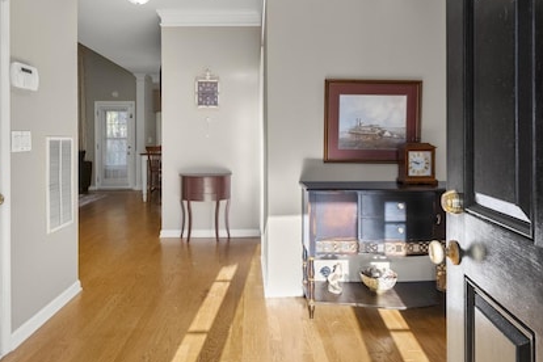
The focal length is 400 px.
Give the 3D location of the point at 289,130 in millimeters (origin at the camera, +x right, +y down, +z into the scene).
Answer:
(125, -369, 2862)

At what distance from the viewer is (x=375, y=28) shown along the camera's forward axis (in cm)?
281

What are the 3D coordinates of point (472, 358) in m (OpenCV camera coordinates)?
(0.43, 0.38, 0.91)

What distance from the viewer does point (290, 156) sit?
113 inches

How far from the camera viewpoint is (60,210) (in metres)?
2.75

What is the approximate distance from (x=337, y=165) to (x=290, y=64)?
799mm

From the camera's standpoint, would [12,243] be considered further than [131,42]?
No

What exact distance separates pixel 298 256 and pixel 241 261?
1.03 m

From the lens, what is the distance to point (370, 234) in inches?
101

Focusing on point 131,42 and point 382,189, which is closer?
point 382,189

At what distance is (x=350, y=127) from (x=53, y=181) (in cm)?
206

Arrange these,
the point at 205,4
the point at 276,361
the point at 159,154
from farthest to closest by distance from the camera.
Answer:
1. the point at 159,154
2. the point at 205,4
3. the point at 276,361

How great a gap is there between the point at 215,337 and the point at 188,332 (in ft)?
0.60

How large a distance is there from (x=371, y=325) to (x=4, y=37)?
8.77 feet

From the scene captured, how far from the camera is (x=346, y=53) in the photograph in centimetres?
282

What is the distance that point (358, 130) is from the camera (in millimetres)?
2875

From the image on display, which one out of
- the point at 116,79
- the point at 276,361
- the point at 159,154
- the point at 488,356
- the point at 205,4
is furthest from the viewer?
the point at 116,79

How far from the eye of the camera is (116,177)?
9.34 metres

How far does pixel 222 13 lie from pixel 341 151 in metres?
2.64

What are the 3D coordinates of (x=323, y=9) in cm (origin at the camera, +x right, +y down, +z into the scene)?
(37, -123, 279)

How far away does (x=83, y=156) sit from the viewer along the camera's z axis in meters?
8.24

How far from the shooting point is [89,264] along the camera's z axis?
376 cm
